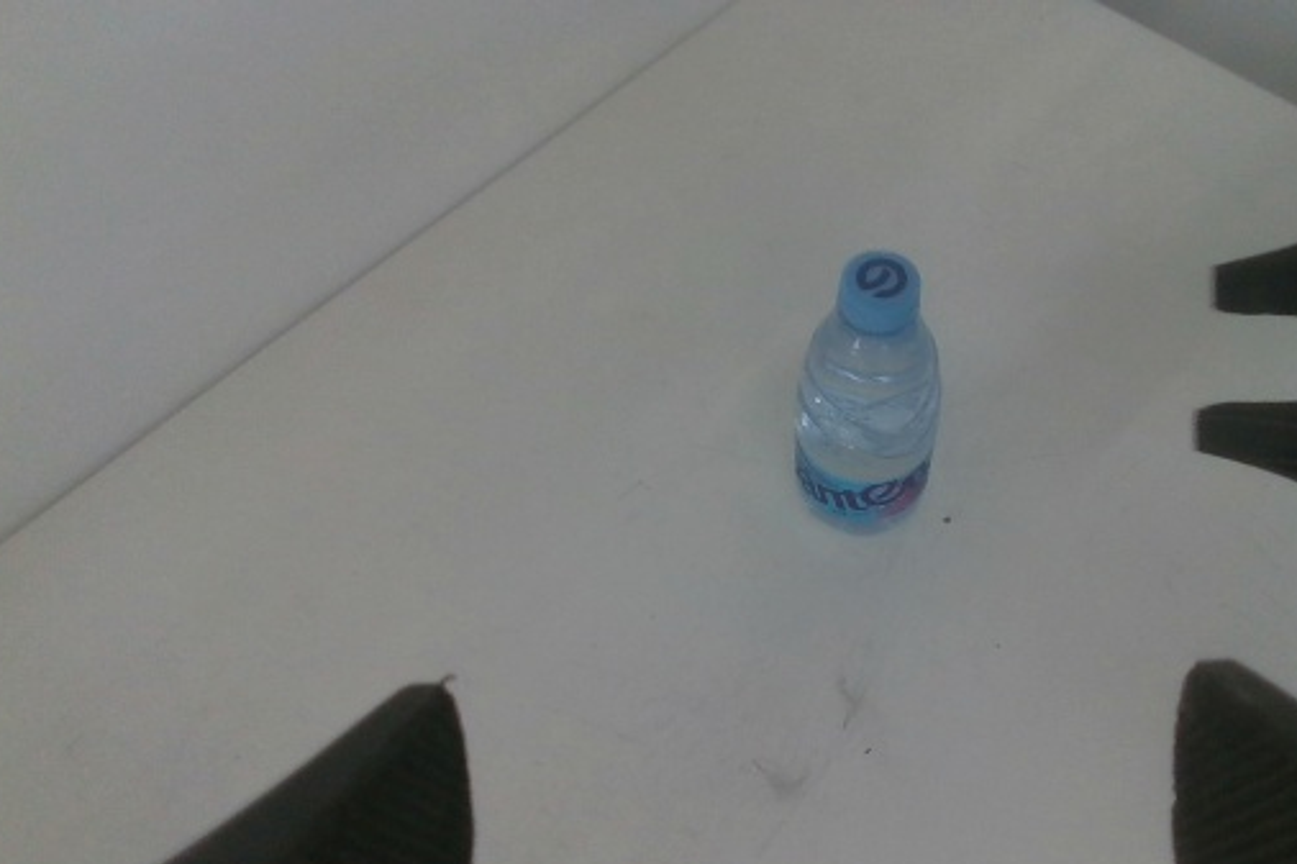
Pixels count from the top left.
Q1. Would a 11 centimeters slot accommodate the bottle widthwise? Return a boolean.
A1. True

